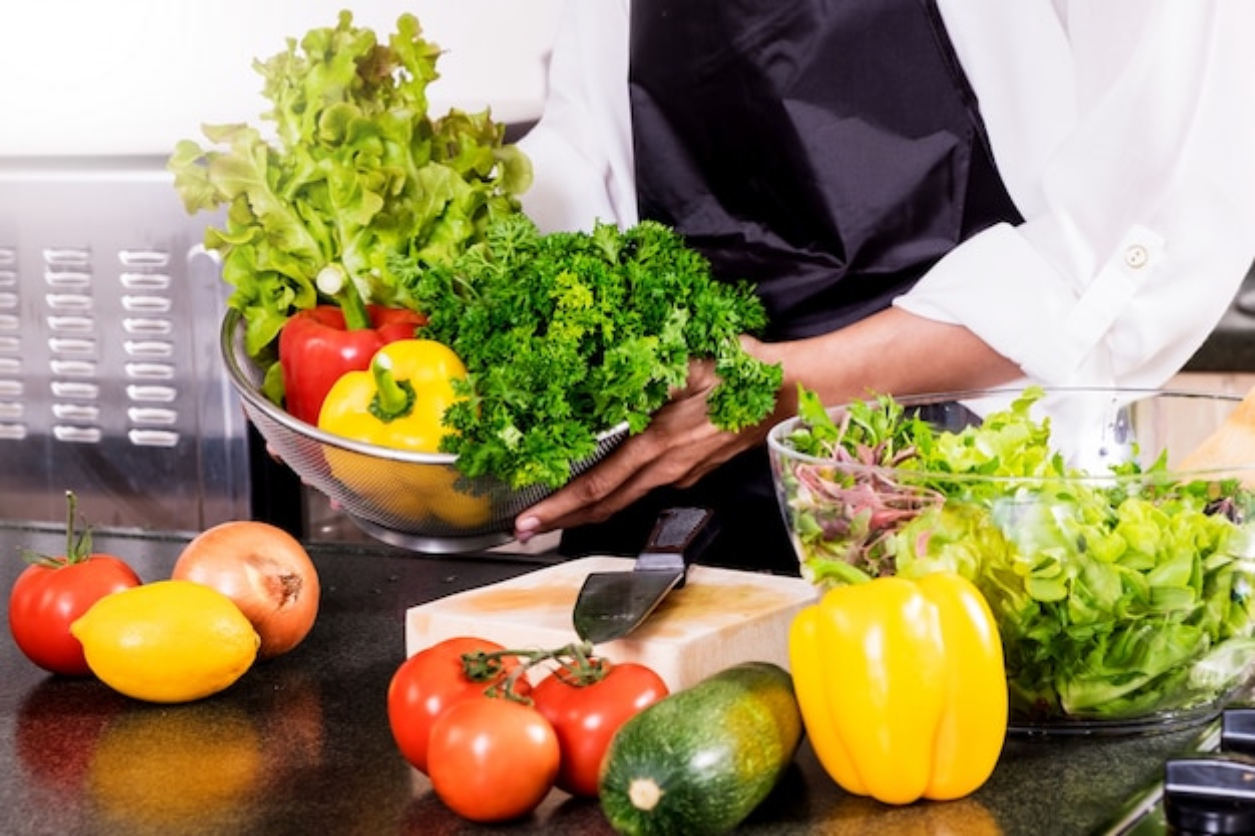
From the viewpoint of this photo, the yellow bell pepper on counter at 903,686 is 1.08 meters away.
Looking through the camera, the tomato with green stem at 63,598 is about 1.27 meters away.
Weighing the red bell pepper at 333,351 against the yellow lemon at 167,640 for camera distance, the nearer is the yellow lemon.
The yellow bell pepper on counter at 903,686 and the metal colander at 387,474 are 0.38 meters apart.
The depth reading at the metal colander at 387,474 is 1.37 meters.
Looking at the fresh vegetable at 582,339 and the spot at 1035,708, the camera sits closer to the spot at 1035,708.
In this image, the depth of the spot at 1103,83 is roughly 1.47 meters.
